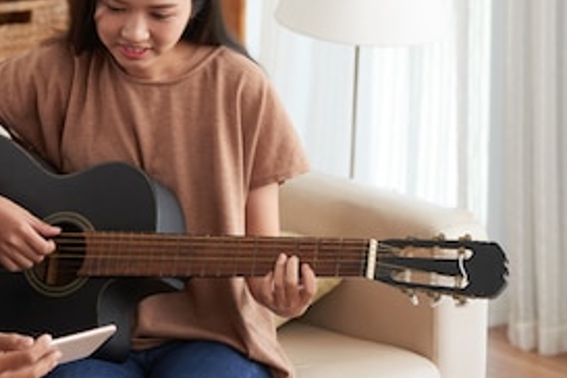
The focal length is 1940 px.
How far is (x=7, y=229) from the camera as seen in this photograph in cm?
252

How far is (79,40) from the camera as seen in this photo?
105 inches

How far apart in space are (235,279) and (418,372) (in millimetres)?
326

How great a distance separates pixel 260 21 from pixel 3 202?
2.11m

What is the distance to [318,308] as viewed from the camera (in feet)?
9.74

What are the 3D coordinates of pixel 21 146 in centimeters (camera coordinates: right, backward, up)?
(-36, -266, 6)

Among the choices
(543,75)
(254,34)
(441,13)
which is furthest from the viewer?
(254,34)

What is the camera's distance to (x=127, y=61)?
2600 mm

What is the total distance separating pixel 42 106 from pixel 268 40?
191 centimetres

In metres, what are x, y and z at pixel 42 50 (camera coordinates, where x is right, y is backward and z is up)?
(-0.33, -2.69, 0.19)

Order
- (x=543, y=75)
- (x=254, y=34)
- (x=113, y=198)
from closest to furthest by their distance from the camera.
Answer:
1. (x=113, y=198)
2. (x=543, y=75)
3. (x=254, y=34)

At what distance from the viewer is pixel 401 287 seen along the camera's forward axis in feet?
8.04

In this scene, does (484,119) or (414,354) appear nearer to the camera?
(414,354)

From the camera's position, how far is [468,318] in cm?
282

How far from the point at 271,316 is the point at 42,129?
0.41 meters

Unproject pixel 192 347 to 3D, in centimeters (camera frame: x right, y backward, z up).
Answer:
(-12, -260, -21)

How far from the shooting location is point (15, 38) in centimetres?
410

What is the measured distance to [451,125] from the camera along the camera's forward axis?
4192mm

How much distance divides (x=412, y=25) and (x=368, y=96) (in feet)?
3.69

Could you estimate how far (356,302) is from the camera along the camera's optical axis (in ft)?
9.55

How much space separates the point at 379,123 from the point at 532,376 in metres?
0.75

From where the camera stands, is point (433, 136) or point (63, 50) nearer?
point (63, 50)

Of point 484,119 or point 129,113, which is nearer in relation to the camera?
point 129,113
